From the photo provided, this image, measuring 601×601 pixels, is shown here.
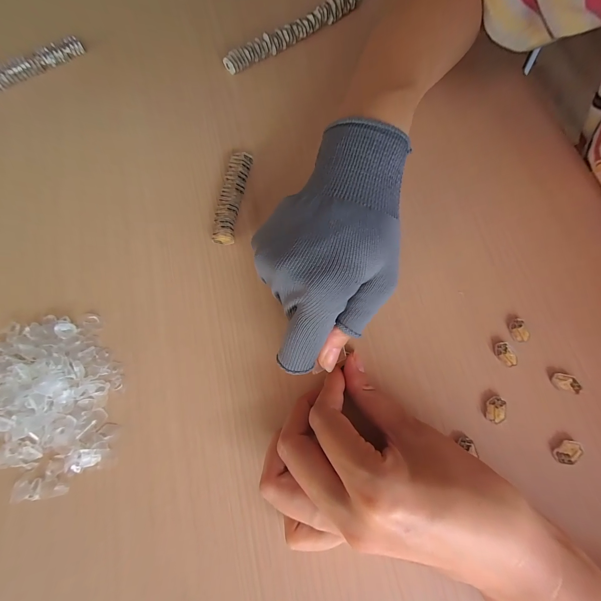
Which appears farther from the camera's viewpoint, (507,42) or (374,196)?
(507,42)

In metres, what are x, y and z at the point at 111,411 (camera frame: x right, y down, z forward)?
(-0.125, 0.073, 0.188)

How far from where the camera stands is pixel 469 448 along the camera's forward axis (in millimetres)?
172

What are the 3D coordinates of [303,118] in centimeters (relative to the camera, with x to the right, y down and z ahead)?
(0.2, -16.4, 25.7)

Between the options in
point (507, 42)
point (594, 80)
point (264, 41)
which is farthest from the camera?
point (594, 80)

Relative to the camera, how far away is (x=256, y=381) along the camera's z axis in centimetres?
19.0

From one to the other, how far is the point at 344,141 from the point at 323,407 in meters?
0.150

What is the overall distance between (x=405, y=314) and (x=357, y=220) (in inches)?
3.57

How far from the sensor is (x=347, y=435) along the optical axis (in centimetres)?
13.7

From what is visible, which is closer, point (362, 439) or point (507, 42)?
point (362, 439)

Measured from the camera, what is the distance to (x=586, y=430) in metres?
0.175

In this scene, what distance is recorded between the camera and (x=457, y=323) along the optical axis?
7.90 inches

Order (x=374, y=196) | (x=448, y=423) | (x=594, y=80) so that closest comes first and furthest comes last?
(x=374, y=196) → (x=448, y=423) → (x=594, y=80)

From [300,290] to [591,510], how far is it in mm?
207

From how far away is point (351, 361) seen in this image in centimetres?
18.2

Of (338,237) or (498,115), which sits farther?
(498,115)

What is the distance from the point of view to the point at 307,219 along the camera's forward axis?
157mm

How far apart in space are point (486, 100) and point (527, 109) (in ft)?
0.124

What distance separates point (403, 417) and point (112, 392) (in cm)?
18.6

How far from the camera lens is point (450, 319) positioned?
7.96 inches

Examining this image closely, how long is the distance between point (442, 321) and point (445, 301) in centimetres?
1.7

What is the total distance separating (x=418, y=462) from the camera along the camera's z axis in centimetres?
13.2

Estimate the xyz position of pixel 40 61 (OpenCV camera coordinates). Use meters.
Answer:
(-0.247, -0.227, 0.270)
